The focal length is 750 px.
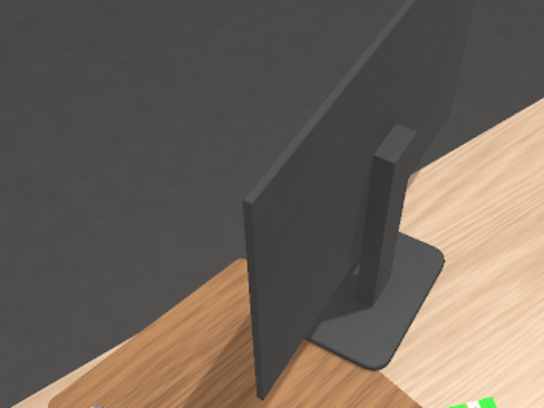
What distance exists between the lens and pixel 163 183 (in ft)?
7.068

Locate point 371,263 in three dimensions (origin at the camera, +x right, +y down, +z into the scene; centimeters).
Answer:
(12.2, 7.3, 91.8)

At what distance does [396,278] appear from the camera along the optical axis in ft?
3.323

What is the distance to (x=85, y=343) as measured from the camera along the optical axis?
1.810 meters

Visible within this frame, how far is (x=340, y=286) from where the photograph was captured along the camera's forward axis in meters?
1.006

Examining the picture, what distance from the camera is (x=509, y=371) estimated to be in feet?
3.044

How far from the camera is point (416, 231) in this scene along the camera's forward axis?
1.080 meters

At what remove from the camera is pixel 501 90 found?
2.393 metres

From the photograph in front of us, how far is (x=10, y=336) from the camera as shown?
1.828m

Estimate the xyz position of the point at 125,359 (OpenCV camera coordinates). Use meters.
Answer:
(-0.186, 0.197, 0.950)

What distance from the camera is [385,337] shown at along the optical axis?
3.124 ft
